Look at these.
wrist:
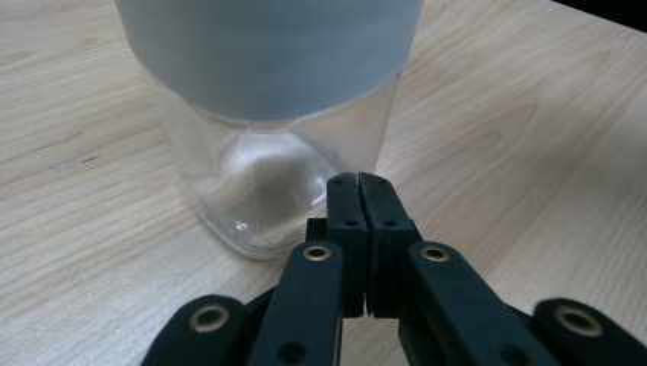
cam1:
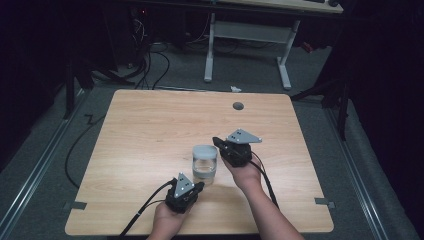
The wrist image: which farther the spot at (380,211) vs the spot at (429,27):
The spot at (429,27)
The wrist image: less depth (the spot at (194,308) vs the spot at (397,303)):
The spot at (194,308)
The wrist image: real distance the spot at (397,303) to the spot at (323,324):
3.8 cm
